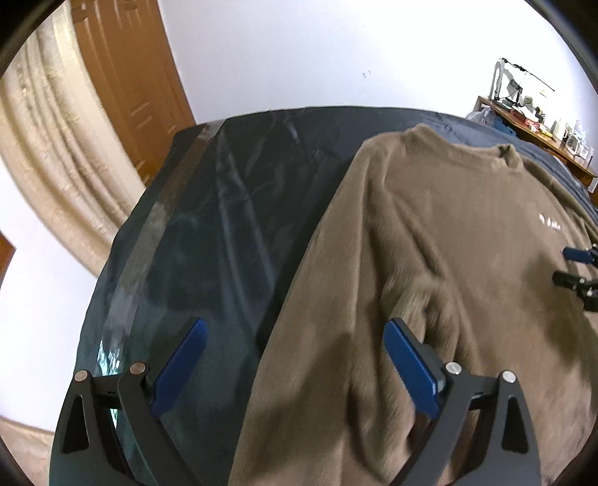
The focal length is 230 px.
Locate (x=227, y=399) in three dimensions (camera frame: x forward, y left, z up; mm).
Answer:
(159, 57, -125)

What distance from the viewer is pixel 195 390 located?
0.166 metres

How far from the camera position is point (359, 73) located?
106.2 cm

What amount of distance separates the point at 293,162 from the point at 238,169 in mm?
90

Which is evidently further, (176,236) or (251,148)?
(251,148)

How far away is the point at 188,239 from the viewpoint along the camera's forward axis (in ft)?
0.879

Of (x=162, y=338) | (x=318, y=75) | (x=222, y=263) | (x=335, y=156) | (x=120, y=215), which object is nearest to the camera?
(x=162, y=338)

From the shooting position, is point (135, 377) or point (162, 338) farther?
point (162, 338)

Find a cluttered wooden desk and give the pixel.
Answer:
(538, 127)

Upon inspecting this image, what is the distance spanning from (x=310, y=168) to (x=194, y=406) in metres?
0.336

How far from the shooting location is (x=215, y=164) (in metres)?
0.363

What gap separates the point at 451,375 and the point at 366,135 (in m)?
0.424

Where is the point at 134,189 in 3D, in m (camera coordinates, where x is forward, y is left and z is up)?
(0.689, 0.612, 0.240)

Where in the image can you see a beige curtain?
[49,150]

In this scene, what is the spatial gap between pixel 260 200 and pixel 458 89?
1746 mm

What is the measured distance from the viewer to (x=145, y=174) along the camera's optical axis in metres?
0.999

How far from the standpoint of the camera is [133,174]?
2.228 feet

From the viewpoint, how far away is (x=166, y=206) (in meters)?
0.315

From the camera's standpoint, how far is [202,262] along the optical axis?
24.5 cm
